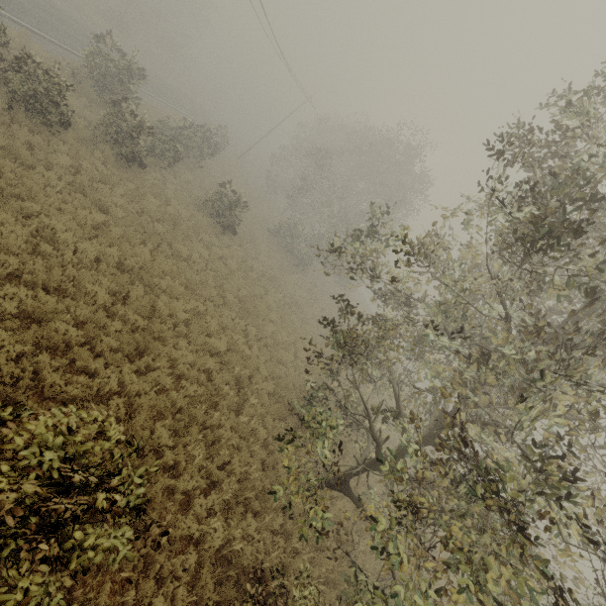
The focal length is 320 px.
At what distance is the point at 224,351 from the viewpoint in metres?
12.1

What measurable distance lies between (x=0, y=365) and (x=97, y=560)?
4865 mm

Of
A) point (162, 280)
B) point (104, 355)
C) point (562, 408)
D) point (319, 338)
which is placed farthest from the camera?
point (319, 338)

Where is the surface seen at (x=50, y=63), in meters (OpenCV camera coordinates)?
(-13.04, -12.29, 16.36)

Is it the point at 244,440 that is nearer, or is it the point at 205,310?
the point at 244,440

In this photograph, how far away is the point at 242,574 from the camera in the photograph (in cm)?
739

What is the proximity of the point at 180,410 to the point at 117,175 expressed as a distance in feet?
38.6

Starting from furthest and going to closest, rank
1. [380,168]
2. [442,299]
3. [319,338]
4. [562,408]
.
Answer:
[380,168], [319,338], [442,299], [562,408]

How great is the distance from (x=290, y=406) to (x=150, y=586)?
799cm

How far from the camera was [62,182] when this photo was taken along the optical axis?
11019 mm

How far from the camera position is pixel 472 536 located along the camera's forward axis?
4.17 m

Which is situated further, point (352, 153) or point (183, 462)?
point (352, 153)

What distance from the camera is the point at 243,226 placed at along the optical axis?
2383 centimetres

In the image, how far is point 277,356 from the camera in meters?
14.9

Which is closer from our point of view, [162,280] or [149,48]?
[162,280]

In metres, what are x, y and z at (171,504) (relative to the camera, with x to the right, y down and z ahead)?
(-3.03, 4.64, 7.19)

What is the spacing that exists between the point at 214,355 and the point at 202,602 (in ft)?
22.5

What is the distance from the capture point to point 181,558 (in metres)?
6.37

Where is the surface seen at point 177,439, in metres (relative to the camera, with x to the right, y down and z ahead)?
(-3.20, 3.47, 7.98)
